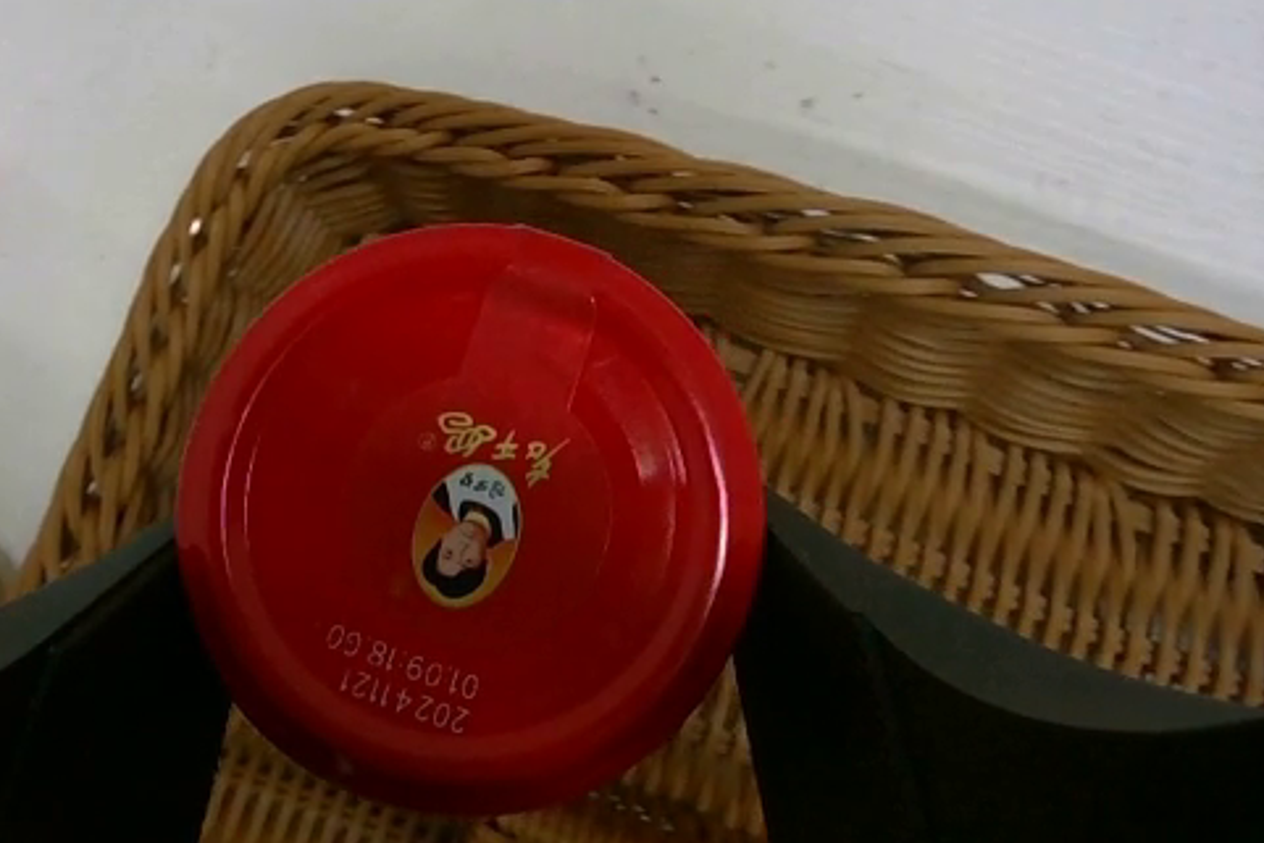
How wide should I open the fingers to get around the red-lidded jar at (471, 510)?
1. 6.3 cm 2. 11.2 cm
1
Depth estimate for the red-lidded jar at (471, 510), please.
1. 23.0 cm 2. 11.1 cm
2
